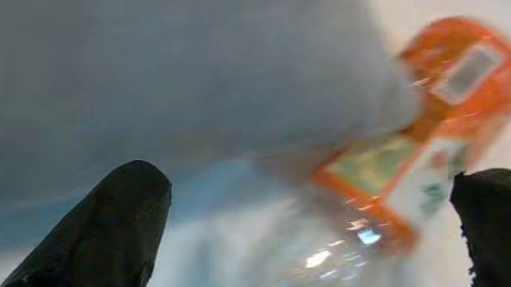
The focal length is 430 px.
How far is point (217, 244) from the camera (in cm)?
19.1
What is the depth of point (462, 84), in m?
0.170
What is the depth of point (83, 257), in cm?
6.6
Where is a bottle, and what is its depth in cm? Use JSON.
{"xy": [368, 203], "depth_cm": 16.2}
